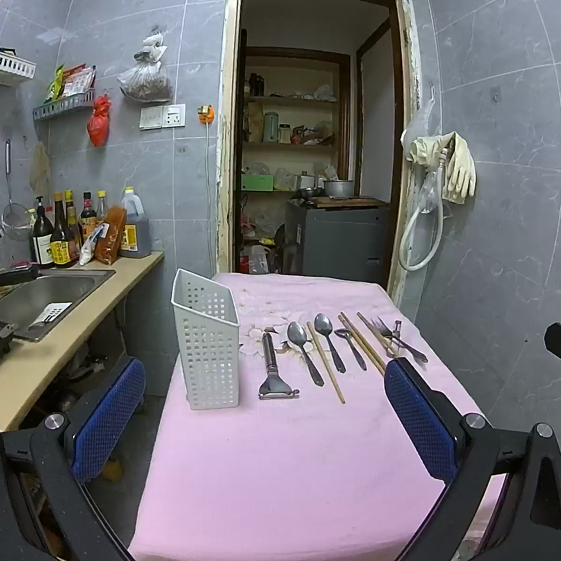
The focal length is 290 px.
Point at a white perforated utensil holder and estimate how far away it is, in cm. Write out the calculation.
Position in the image: (207, 347)
Opposite edges: (178, 342), (239, 333)
Size in pixels = √((239 − 178)² + (342 − 333)²) = 62 px
Actual size ≈ 7.3 cm
Distance from the camera = focal length × actual size / size in pixels = 290 × 7.3 / 62 = 34.1 cm
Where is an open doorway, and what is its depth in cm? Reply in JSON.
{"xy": [307, 137], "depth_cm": 211.7}
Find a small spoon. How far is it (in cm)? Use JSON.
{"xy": [348, 337], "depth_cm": 55.4}
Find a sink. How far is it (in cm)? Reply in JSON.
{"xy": [48, 297], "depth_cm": 79.3}
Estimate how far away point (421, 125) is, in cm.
85.2
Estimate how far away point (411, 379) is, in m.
0.09
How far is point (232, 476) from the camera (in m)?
0.27
